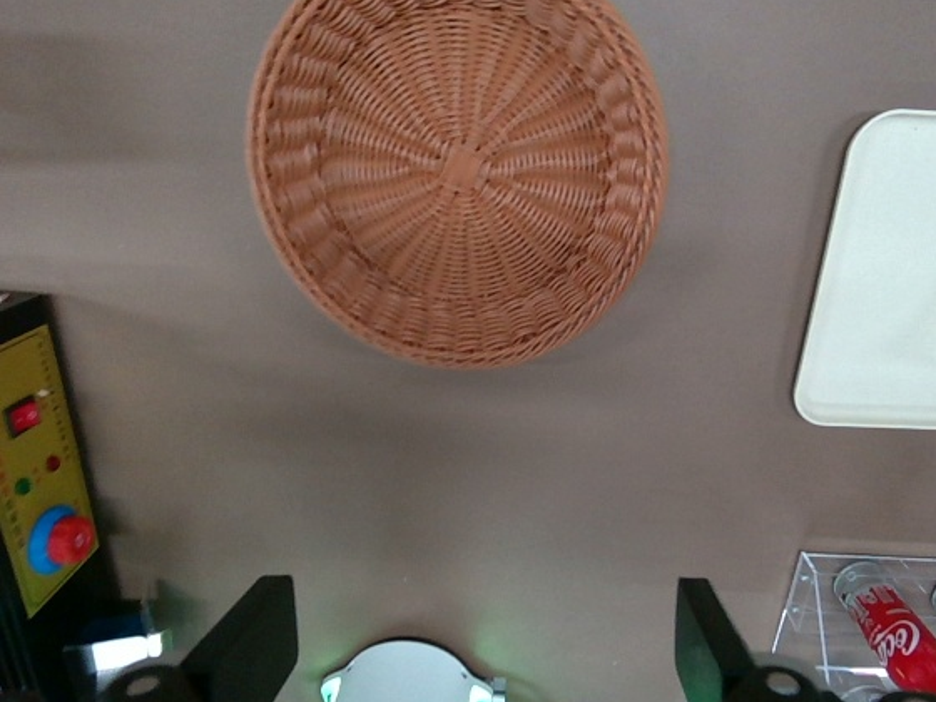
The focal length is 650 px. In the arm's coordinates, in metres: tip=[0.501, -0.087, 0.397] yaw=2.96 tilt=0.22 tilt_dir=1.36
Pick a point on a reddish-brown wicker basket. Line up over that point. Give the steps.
Reddish-brown wicker basket: at (457, 162)
Going straight down, the gripper lands at: (523, 265)
Gap right in the picture ≈ -0.049 m
Gap up in the picture ≈ 0.079 m
Picture right, in the arm's axes = (cos(yaw), sin(yaw)) = (cos(2.96), sin(2.96)) = (-0.984, 0.181)
Picture up, in the arm's axes = (-sin(yaw), cos(yaw)) = (-0.181, -0.984)
Move = gap right × picture right + gap up × picture up = -0.049 × (-0.984, 0.181) + 0.079 × (-0.181, -0.984) = (0.034, -0.087) m
Target = tip + move = (0.501, -0.087) + (0.034, -0.087) = (0.535, -0.174) m
Length of the move = √(0.034² + (-0.087)²) = 0.093 m
Lined up to begin with (within 0.02 m)? 0.093 ≥ 0.02, so no
